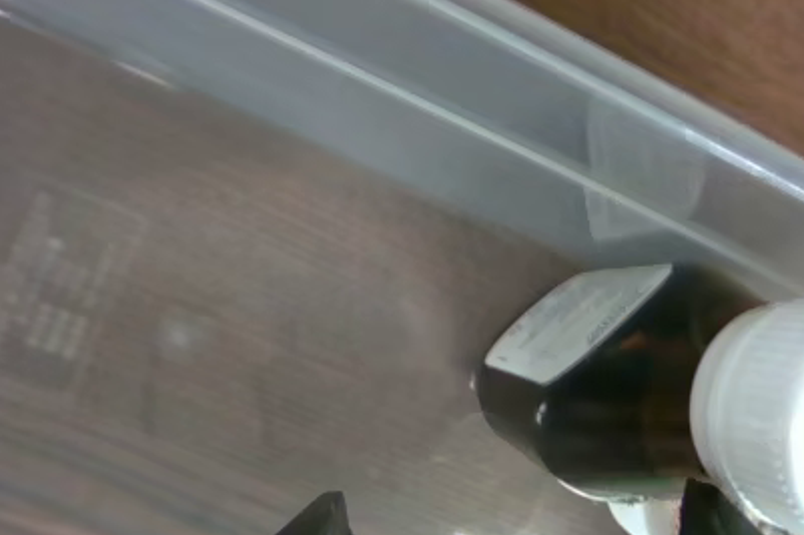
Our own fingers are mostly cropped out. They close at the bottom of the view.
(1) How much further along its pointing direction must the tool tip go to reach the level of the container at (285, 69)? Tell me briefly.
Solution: 4 in ahead.
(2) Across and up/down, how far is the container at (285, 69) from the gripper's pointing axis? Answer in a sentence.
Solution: Go 2 in to the left and 2 in up.
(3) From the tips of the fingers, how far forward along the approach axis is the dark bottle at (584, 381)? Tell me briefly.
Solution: 1 in along the approach axis.
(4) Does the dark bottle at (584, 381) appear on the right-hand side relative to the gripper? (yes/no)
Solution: Yes.
